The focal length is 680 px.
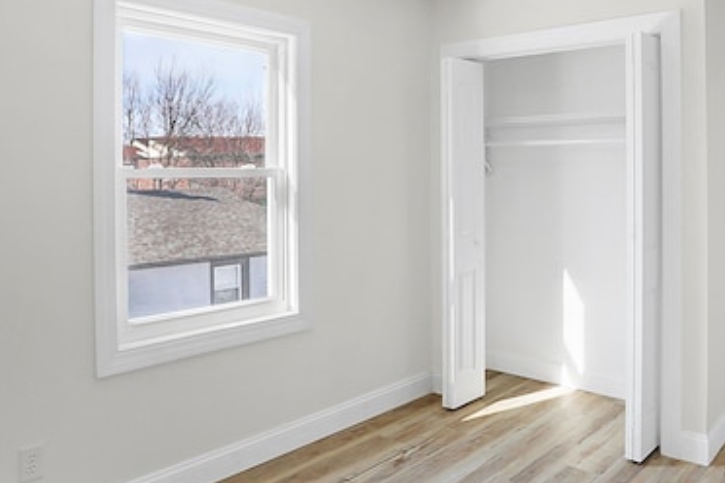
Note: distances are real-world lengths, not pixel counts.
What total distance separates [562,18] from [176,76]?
2.03 metres

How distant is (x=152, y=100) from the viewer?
3032mm

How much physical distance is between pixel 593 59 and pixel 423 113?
1.13 m

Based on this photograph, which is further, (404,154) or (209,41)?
(404,154)

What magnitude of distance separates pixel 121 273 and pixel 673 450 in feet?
8.86

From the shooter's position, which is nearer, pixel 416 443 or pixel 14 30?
pixel 14 30

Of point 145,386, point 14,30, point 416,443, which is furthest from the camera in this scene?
point 416,443

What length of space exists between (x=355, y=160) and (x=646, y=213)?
1.57 m

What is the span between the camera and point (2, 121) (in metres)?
2.50

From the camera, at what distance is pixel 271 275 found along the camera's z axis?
354 centimetres

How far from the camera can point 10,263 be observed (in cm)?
255

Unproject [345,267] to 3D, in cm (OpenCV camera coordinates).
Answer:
(-8, 14, 378)

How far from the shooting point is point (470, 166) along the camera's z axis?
4.01m

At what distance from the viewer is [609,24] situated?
333 centimetres

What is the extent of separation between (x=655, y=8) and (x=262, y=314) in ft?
8.19

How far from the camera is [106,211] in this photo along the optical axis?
2.77 metres

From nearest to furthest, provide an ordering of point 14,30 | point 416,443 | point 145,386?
point 14,30, point 145,386, point 416,443

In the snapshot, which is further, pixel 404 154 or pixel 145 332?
pixel 404 154

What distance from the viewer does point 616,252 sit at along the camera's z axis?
408 cm

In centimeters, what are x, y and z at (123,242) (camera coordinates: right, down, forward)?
(-99, 0, 296)

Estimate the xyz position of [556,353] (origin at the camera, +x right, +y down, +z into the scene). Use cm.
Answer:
(129, 74, 444)

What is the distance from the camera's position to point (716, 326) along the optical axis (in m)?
3.31

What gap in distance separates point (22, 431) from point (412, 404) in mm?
2221
